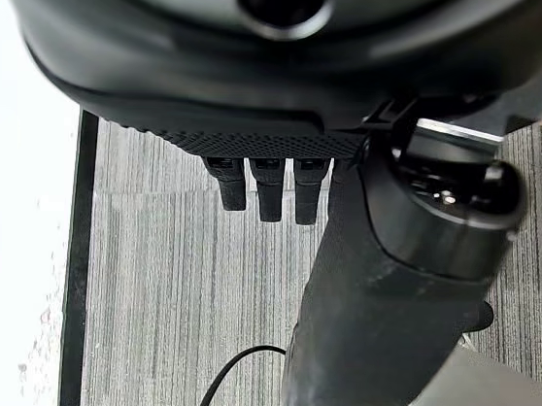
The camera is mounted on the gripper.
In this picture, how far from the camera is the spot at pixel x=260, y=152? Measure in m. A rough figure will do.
Approx. 0.08 m.
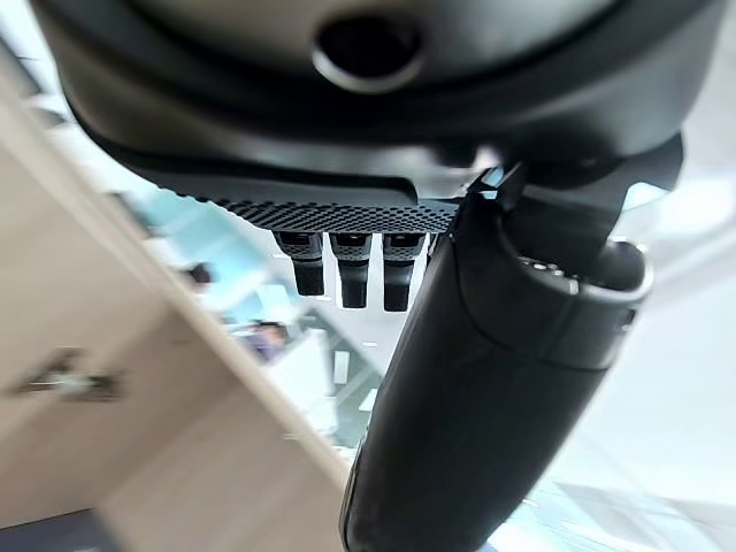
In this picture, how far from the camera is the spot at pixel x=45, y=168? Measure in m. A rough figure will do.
Approx. 0.22 m.
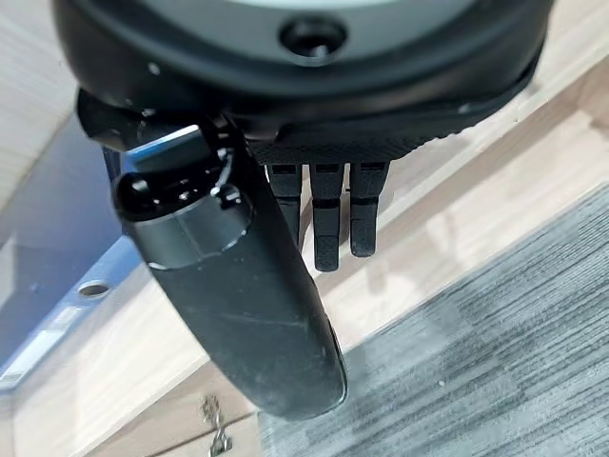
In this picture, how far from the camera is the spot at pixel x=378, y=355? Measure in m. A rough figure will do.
Approx. 0.56 m.
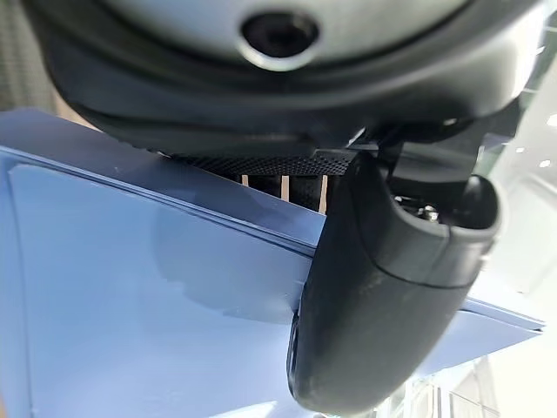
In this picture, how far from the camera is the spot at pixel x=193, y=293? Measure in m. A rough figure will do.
Approx. 0.11 m.
